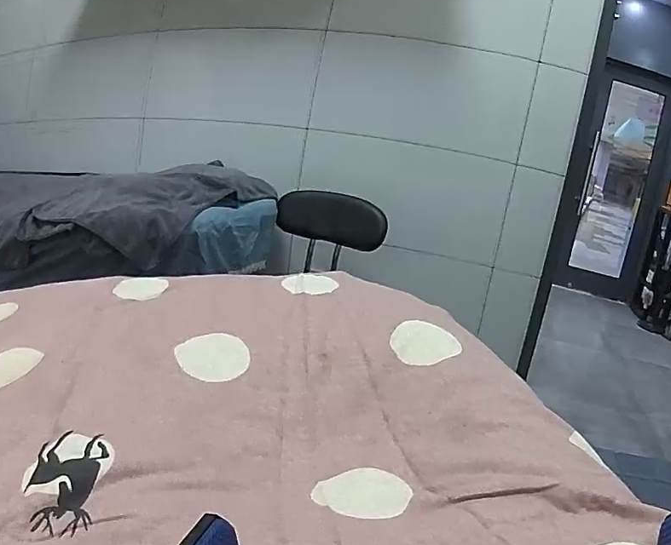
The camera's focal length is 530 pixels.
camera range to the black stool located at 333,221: 1.35 meters.
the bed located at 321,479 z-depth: 0.35 meters.
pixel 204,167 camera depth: 1.30 meters.
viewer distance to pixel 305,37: 1.41 meters.
